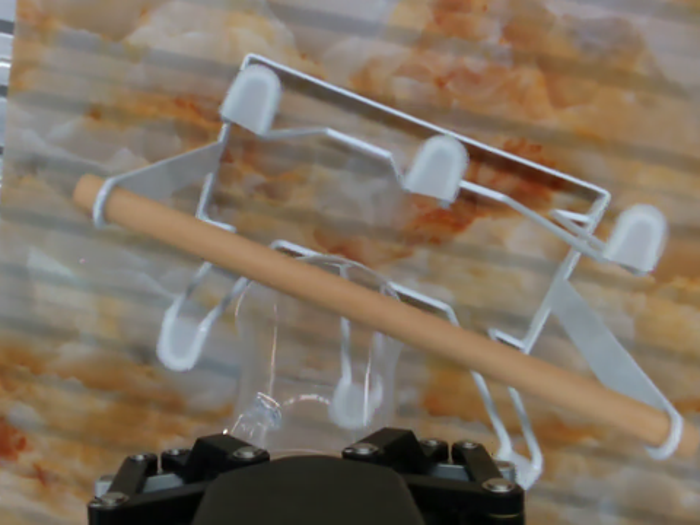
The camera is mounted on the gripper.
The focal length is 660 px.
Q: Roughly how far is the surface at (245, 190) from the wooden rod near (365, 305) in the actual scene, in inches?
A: 8.2
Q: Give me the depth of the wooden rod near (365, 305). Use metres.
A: 0.248
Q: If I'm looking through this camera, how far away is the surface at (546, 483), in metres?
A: 0.477
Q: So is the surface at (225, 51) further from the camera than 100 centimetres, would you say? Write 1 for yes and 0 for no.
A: 0
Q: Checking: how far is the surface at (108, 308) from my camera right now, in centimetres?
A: 45.9
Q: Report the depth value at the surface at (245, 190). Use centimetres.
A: 43.2
